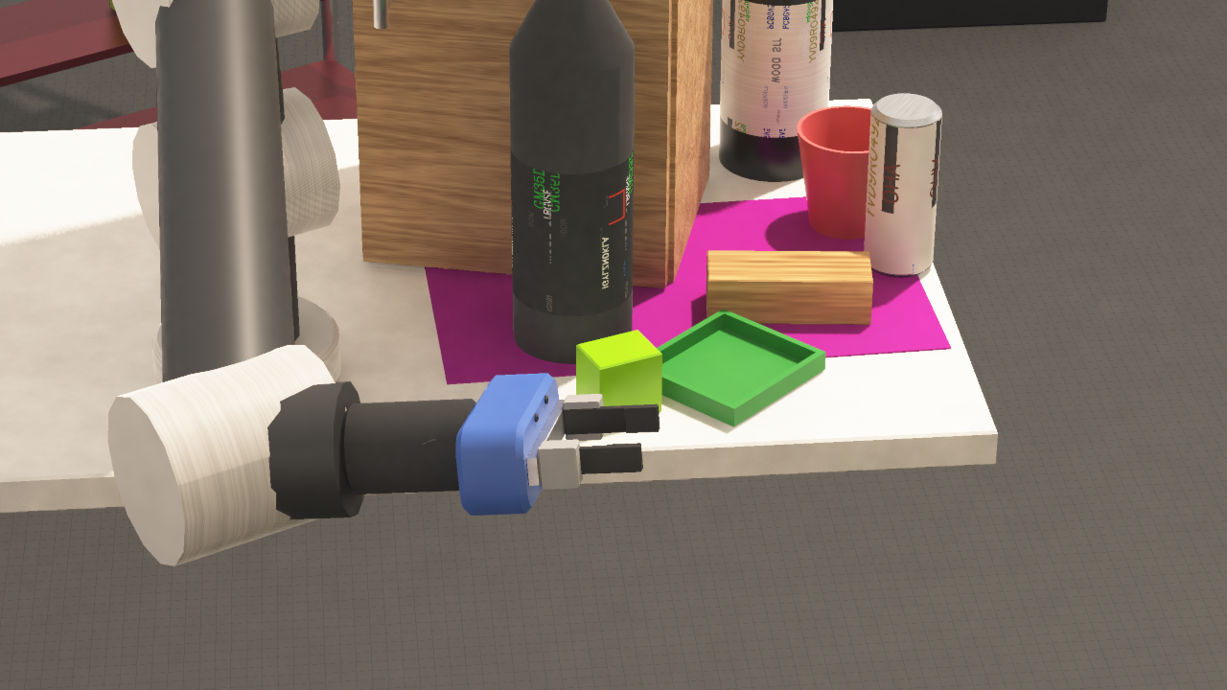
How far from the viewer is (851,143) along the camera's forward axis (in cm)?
249.1

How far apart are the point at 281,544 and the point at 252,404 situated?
1.447 m

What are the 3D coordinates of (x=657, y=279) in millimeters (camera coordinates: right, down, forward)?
(33, -50, 2387)

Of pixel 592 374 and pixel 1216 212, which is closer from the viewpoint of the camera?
pixel 592 374

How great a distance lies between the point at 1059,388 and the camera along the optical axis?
3.490 meters

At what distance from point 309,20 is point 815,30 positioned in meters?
0.502

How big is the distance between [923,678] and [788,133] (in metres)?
0.714

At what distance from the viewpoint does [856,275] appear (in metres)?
2.337

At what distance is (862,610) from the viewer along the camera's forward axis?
3.122 metres

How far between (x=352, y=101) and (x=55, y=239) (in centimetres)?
125.6

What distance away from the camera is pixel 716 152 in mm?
2595

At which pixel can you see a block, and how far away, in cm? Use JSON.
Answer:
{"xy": [791, 286], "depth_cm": 233.2}

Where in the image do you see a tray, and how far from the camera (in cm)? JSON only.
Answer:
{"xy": [734, 366], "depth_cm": 229.0}

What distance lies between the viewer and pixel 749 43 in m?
2.496

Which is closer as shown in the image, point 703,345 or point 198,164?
point 198,164

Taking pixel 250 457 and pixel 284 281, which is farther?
pixel 284 281

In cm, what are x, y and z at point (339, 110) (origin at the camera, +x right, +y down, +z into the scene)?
(-31.8, -27.2, 367.2)

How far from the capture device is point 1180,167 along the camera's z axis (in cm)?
395.4

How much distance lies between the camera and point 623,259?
2.277 meters
